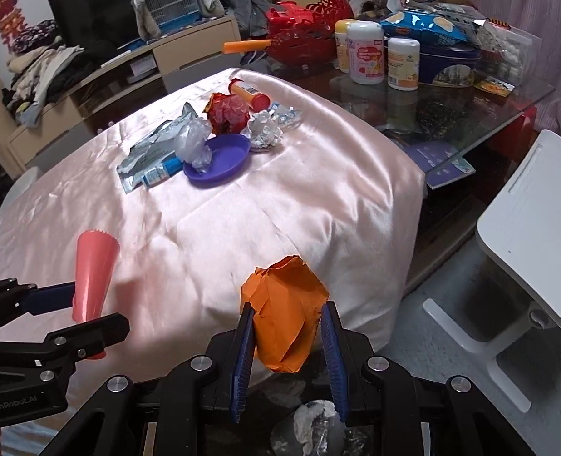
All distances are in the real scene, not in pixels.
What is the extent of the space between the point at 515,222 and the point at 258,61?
0.634m

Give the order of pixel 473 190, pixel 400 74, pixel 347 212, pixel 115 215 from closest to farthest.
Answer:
pixel 347 212, pixel 115 215, pixel 400 74, pixel 473 190

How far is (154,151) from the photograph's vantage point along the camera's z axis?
0.312 metres

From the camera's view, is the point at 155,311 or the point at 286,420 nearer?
the point at 155,311

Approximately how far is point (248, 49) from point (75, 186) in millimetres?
402

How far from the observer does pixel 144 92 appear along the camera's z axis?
4.707 feet

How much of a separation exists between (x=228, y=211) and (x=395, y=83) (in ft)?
1.117

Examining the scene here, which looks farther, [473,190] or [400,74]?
[473,190]

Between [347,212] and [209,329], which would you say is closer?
[209,329]

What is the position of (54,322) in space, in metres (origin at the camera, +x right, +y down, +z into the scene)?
(-0.229, 0.090, 0.201)

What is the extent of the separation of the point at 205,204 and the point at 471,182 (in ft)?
1.603

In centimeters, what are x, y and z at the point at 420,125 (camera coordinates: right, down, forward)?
(17.8, -13.4, 31.0)

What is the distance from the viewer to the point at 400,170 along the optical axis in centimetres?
23.9

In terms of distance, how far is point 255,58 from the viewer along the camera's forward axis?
1.398m

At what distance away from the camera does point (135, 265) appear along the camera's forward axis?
229 mm

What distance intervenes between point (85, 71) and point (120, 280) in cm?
159.1

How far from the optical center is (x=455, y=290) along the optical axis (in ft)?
1.744

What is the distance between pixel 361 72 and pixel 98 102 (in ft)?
4.973

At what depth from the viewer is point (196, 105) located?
448mm

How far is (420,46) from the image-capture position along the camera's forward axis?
13.22 inches

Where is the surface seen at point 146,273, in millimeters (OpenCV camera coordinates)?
(-116, 38, 220)

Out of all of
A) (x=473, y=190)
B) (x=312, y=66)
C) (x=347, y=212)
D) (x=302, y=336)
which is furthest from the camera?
(x=312, y=66)

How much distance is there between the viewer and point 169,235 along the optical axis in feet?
0.804
